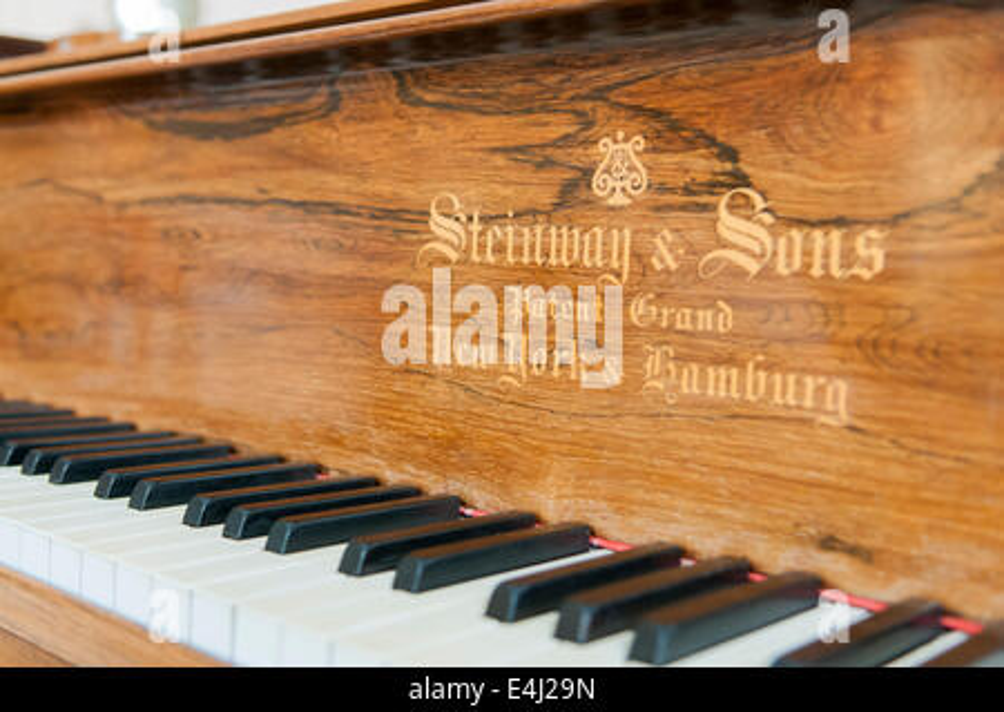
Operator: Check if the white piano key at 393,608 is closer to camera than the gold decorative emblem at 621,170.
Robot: yes
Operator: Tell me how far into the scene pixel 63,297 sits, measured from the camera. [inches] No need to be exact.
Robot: 37 inches or so.
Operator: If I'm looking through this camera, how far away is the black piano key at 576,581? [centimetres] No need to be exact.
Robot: The depth is 60 centimetres.
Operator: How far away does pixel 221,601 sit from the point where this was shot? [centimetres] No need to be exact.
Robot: It's roughly 58 centimetres from the lens.
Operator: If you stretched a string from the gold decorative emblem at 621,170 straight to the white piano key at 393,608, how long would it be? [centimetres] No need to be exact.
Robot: Estimated: 20 centimetres.
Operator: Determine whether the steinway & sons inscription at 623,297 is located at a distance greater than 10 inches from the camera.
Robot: yes
